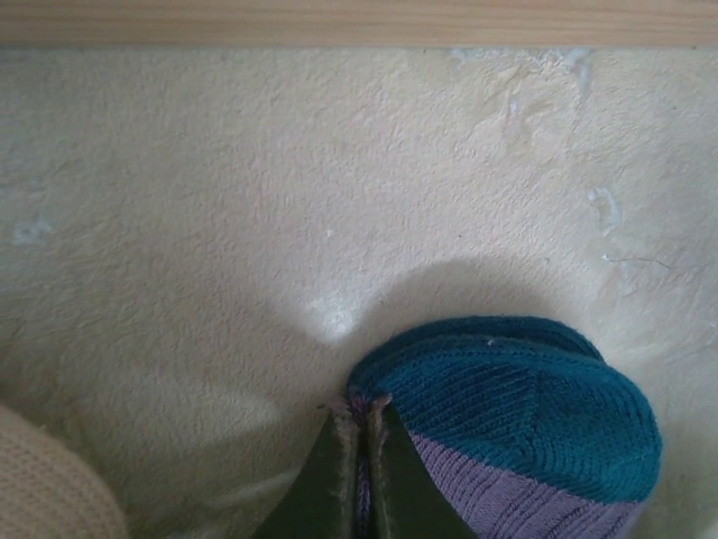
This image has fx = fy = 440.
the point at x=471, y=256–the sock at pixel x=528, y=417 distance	4 centimetres
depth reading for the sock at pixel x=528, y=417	10 centimetres
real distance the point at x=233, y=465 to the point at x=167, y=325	3 centimetres
